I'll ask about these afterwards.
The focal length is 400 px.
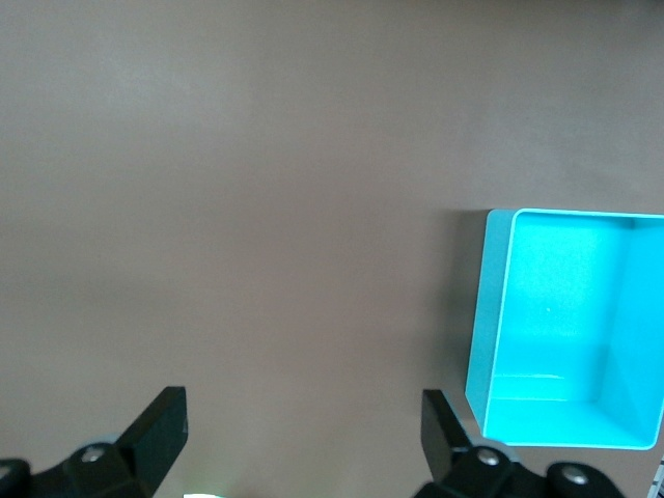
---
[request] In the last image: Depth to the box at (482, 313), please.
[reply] Approx. 22.6 inches.
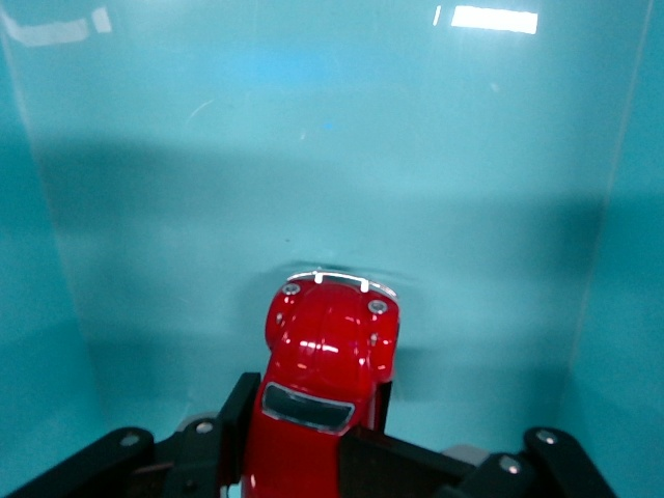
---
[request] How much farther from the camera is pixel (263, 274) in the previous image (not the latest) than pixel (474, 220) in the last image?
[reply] 16.7 inches.
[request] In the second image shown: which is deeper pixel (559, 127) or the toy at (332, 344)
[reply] Pixel (559, 127).
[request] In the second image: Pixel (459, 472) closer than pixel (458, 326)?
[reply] Yes.
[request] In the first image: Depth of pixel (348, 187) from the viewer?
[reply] Approx. 22.2 inches.
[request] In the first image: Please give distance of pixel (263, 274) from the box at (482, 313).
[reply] Approx. 12.6 inches.
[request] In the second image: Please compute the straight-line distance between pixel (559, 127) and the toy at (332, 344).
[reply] Approx. 4.6 inches.
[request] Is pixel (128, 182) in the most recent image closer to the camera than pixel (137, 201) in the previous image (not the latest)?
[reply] Yes.
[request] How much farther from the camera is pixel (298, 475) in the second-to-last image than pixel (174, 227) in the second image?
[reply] 19.3 inches.
